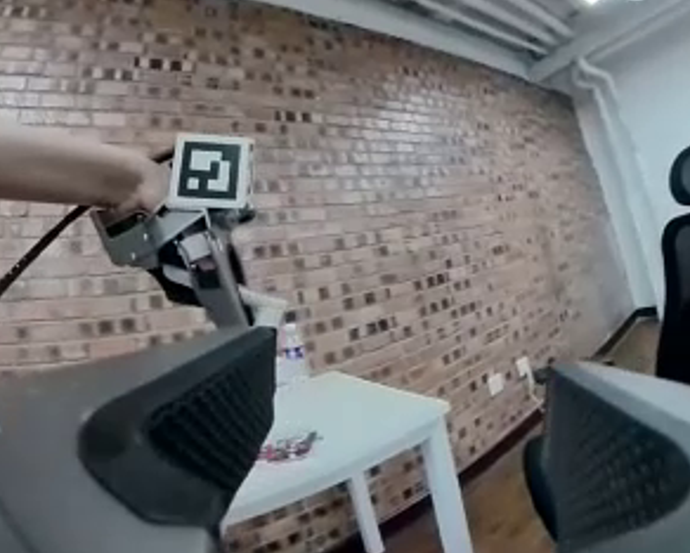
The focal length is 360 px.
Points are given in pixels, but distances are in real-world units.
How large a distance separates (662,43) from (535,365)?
291.9cm

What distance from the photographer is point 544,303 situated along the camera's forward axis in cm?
208.9

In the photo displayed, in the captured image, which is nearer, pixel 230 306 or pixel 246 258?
pixel 230 306

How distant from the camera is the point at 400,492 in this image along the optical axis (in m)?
1.46

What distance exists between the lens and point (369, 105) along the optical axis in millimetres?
1586

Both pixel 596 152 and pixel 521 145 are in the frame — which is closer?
pixel 521 145

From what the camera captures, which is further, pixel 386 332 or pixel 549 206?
pixel 549 206

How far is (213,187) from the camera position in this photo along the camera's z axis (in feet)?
0.97

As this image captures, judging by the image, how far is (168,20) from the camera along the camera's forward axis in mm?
1131

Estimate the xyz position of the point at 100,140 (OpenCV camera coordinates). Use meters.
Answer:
(-0.830, -0.391, 1.037)

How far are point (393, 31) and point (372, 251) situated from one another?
129.8 cm

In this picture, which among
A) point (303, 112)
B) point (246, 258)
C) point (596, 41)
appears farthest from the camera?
point (596, 41)

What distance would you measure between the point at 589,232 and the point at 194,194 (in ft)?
10.23

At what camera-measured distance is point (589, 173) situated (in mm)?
2741

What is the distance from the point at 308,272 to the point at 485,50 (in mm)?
2149

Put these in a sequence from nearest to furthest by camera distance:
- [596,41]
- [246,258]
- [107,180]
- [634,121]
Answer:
[107,180]
[246,258]
[596,41]
[634,121]

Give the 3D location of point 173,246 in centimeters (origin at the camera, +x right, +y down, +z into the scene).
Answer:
(-15.5, -2.1, 31.8)

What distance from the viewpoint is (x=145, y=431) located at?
0.05 metres

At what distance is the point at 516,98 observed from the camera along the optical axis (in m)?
2.29

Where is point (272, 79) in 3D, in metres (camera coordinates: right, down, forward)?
(-0.330, -0.806, 1.346)

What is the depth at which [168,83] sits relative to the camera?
3.750 feet

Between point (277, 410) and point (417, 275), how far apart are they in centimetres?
85.6

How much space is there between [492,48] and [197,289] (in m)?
2.85
